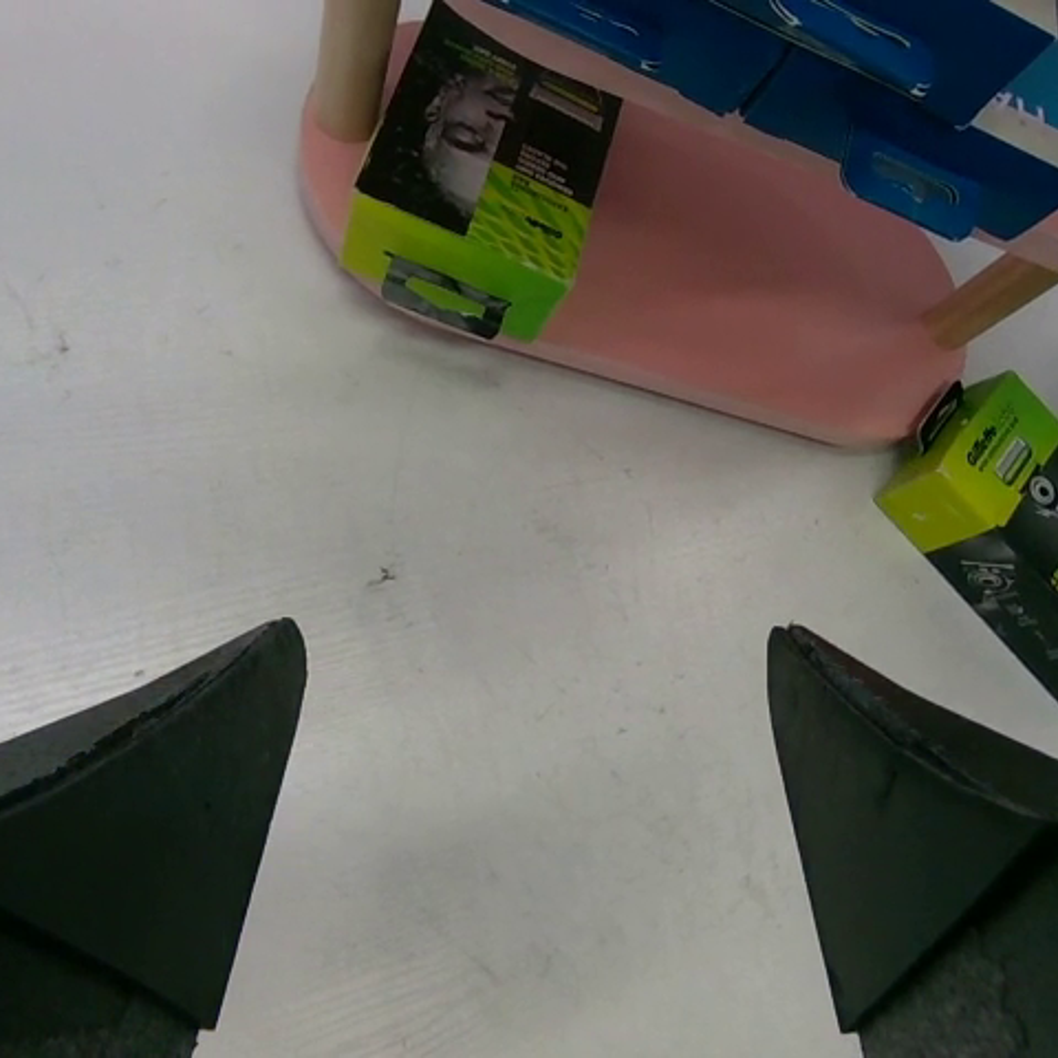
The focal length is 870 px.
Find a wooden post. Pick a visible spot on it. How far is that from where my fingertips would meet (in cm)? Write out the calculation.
Where the fingertips would meet: at (539, 638), depth ≈ 14.9 cm
Wooden post: at (355, 38), depth ≈ 35.0 cm
Ahead = object depth - fingertip depth = 35.0 - 14.9 = 20.1 cm
Right of the fingertips ≈ -8.2 cm
Down from the fingertips ≈ -22.1 cm
Distance = sqrt(ahead^2 + right^2 + down^2) = sqrt(20.1^2 + (-8.2)^2 + (-22.1)^2) = 31.0 cm
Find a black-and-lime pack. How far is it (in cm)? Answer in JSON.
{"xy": [1001, 501], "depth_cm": 46.0}
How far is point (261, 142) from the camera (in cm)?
42.7
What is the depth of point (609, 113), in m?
0.40
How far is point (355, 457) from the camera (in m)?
0.40
